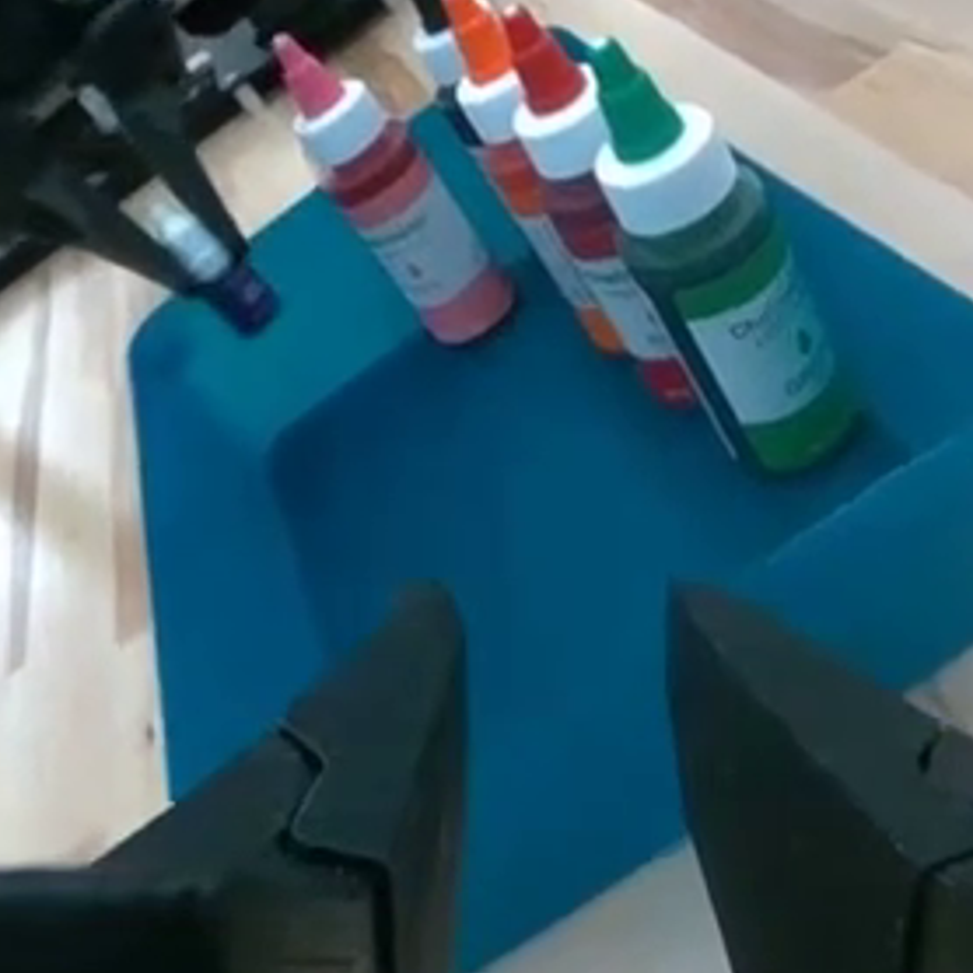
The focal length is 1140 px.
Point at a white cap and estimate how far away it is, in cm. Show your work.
Pixel: (670, 190)
Edges: (614, 205), (724, 145)
Size in pixels = sqrt((724 - 614)^2 + (205 - 145)^2) = 125 px
Physical size: about 2.6 cm
Depth = focal length * physical size / size in pixels = 1140 * 2.6 / 125 = 23.7 cm
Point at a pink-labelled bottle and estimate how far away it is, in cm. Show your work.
Pixel: (372, 166)
Edges: (283, 37), (482, 333)
Size in pixels = sqrt((482 - 283)^2 + (333 - 37)^2) = 357 px
Physical size: about 11.9 cm
Depth = focal length * physical size / size in pixels = 1140 * 11.9 / 357 = 38.0 cm
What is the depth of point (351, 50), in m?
0.680
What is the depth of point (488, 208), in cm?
41.1
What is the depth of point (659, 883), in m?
0.242
